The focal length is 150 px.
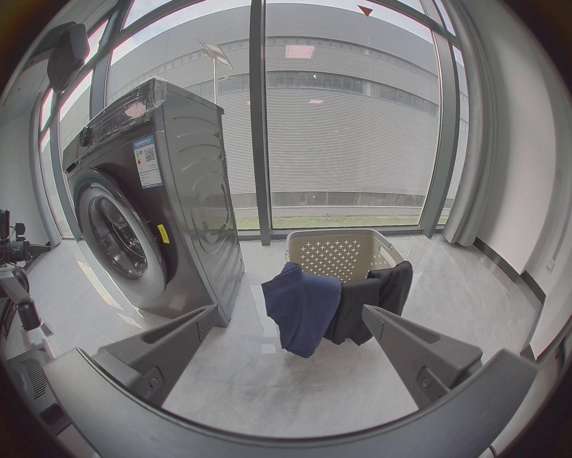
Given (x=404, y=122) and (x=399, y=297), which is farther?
(x=404, y=122)

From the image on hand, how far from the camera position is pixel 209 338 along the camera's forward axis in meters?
0.52

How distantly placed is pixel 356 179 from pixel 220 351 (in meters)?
1.29

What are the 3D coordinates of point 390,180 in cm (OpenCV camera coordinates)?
(82.5, -38.2, 106.1)

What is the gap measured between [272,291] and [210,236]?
0.905 ft

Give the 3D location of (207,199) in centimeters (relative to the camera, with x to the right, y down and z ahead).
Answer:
(-25.2, -9.5, 46.3)

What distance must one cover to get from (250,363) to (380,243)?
665mm

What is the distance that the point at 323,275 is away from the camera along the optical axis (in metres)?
0.70

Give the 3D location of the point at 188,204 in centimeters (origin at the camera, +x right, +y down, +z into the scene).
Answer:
(-25.2, -6.2, 35.6)

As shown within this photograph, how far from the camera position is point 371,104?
0.80 metres

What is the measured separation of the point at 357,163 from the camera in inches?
39.57

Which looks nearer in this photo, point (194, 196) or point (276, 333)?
point (194, 196)

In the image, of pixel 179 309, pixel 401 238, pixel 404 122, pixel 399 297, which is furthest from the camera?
pixel 401 238

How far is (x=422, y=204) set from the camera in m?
1.16

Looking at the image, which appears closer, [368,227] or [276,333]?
[276,333]

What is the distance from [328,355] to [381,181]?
1188 mm

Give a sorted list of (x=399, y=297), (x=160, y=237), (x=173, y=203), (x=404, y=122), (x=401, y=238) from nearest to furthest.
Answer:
1. (x=173, y=203)
2. (x=160, y=237)
3. (x=399, y=297)
4. (x=404, y=122)
5. (x=401, y=238)

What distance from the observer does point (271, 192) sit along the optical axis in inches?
43.36

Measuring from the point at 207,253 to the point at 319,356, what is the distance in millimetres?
544

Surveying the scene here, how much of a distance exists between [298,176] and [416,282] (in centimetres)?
102.6

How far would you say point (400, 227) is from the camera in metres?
1.22

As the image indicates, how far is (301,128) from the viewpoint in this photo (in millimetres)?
898

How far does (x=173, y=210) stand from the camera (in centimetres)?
30.6
